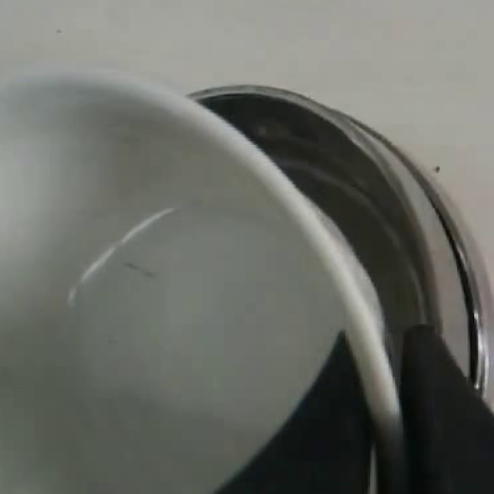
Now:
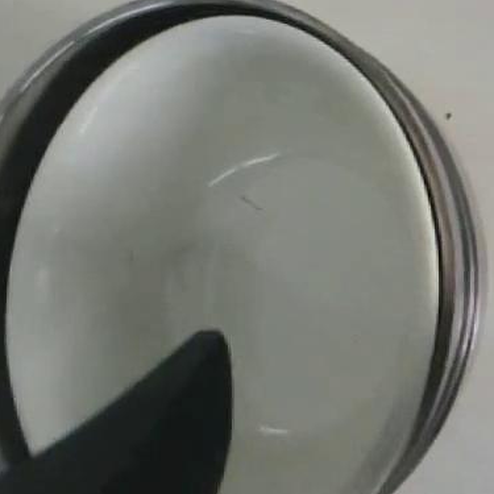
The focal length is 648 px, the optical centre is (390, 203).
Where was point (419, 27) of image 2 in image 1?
[405, 93]
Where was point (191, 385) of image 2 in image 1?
on the gripper
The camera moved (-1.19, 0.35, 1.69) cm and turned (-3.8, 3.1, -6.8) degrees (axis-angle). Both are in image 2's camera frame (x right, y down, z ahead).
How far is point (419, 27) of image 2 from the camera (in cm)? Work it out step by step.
In image 1: (405, 93)
Lens distortion: small
With the camera's turn undone = (405, 93) rotated by (3.8, -3.1, 6.8) degrees = (386, 49)
Parallax in x = 386 - 419 = -33 px
Pixels from centre = 386 - 390 = -4 px
Depth = (focal length * move right - pixels from centre * move ahead) / parallax = (648 * (-1.19) - (-4) * 1.69) / (-33) = (-771.12 - (-6.76)) / (-33) = -764.36 / (-33) = 23.2 cm
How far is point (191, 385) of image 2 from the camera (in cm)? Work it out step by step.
In image 1: it moves with the camera, so can't triangulate
Depth ~ 9.7 cm
